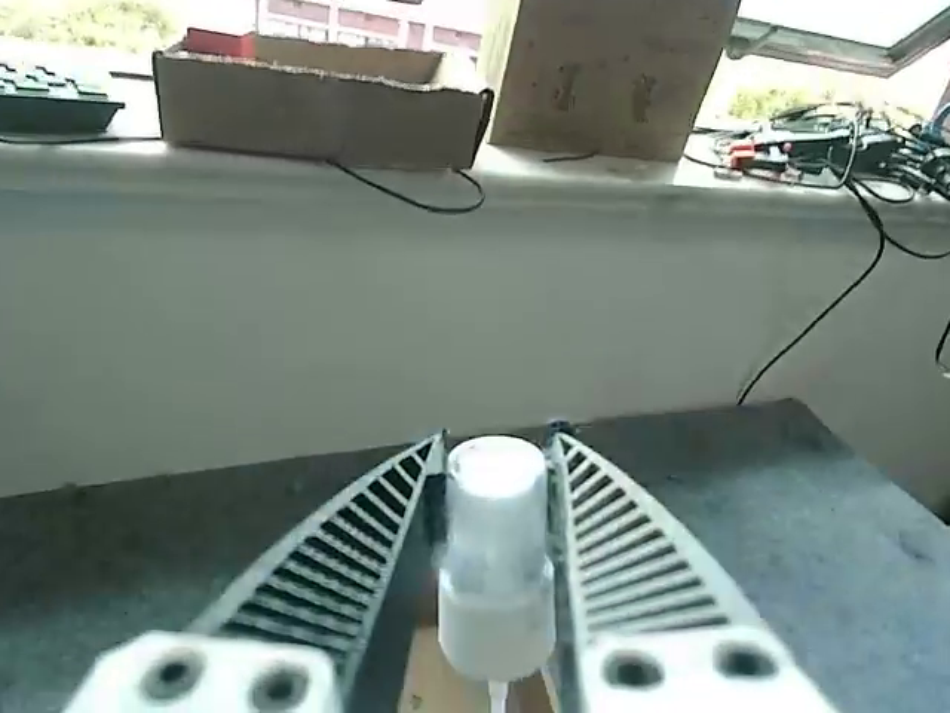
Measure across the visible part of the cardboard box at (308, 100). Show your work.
Actual span: about 19.2 cm
Endpoints: (156, 85), (487, 118)
Span in the image = sqrt((487 - 156)^2 + (118 - 85)^2) = 333 px
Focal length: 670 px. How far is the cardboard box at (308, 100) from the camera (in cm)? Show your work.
Distance from the camera = focal length * actual span / span in the image = 670 * 19.2 / 333 = 38.6 cm
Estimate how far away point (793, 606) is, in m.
0.541
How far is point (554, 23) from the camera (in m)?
0.504
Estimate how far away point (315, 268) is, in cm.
48.3
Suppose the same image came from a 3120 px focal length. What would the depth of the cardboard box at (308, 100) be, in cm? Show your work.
Distance from the camera = focal length * actual span / span in the image = 3120 * 19.2 / 333 = 179.9 cm
